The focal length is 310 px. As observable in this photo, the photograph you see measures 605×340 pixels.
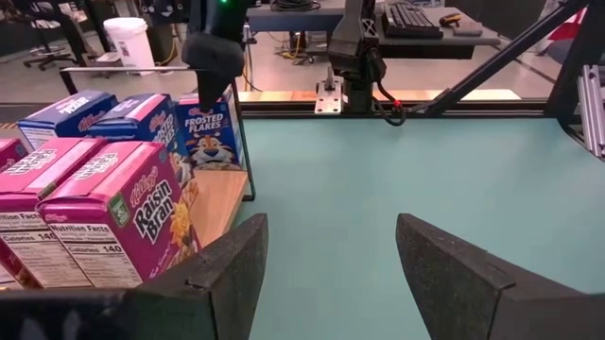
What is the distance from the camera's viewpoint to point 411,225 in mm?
94

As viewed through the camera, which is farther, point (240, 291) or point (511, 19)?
point (511, 19)

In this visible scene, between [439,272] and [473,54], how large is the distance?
1.06 m

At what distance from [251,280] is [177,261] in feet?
0.58

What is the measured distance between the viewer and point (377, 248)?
1.110ft

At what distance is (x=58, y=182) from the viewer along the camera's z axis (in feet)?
0.61

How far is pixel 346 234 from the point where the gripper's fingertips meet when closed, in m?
0.26

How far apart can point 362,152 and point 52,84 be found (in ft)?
13.26

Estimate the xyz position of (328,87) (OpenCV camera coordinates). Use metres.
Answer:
(0.050, -0.187, 0.663)

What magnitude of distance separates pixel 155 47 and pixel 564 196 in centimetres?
405.5

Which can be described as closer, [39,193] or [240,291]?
[240,291]

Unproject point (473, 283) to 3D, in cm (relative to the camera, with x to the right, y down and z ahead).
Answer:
(3.6, 2.4, 6.5)

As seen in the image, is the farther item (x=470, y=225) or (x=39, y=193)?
(x=470, y=225)

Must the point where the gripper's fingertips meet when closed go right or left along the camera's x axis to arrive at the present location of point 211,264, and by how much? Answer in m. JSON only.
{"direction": "left", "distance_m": 0.031}

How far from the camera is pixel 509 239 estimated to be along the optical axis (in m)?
0.34

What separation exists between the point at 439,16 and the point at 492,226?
37.61 inches

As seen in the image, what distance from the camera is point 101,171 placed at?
0.19 metres

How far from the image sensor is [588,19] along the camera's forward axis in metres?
0.49

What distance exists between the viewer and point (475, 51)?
92.9 centimetres

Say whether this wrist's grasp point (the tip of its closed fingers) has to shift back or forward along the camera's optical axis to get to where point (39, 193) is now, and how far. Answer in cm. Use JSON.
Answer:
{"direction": "forward", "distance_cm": 6.6}

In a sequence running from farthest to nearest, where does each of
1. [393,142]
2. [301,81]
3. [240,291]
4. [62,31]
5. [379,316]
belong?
[62,31] → [301,81] → [393,142] → [379,316] → [240,291]

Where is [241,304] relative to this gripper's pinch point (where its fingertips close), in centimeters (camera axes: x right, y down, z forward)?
(-2.6, 1.4, -3.3)

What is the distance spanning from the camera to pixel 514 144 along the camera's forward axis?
501 millimetres

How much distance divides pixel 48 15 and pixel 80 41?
0.35 m

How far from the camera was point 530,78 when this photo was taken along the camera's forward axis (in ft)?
9.60

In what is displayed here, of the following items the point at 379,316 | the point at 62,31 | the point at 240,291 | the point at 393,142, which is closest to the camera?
the point at 240,291

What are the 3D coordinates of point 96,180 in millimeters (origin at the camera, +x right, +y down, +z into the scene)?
(-122, 4, 177)
